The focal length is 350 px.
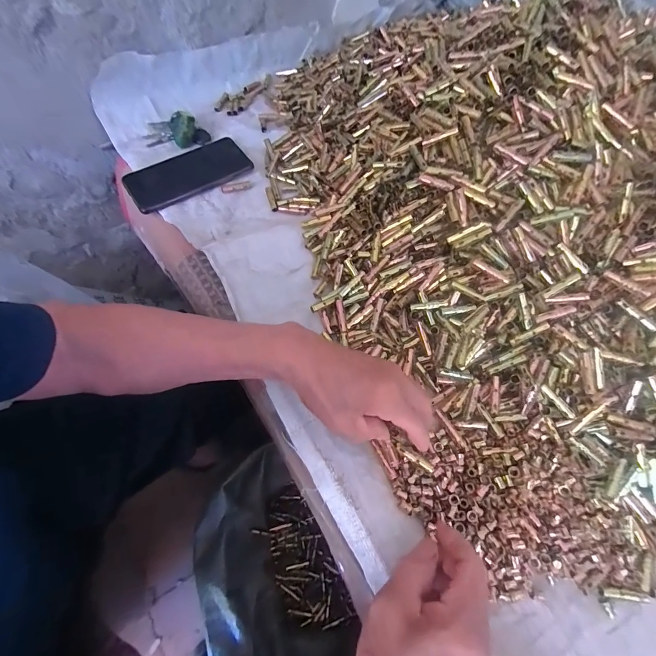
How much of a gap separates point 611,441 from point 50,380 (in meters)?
0.51

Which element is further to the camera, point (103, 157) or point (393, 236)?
point (103, 157)

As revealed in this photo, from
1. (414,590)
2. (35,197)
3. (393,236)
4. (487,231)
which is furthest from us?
(35,197)

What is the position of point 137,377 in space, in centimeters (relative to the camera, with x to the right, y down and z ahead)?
(-17.3, 4.5, 31.2)

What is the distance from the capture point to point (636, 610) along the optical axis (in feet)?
0.97

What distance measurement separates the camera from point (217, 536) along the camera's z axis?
0.53 metres

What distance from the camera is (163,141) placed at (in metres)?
0.51

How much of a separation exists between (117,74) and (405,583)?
2.185 feet

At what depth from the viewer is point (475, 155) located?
374 millimetres

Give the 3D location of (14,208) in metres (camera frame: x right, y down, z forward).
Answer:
(-0.485, -0.185, 0.534)

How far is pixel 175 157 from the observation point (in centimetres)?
49.0

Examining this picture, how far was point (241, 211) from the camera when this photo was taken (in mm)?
471

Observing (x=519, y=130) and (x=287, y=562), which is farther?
(x=287, y=562)

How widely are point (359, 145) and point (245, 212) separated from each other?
17.4cm

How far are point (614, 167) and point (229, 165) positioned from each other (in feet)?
1.50

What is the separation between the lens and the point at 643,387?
315mm

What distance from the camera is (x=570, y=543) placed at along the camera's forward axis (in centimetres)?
30.9

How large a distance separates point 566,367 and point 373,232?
0.804 ft

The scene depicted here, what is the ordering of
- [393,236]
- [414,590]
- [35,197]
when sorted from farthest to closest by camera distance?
1. [35,197]
2. [393,236]
3. [414,590]

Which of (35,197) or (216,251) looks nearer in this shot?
(216,251)

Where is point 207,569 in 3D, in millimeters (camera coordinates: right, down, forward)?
(-176, 353, 505)

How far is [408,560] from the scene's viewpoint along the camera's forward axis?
0.826 ft

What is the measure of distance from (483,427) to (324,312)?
0.674 ft
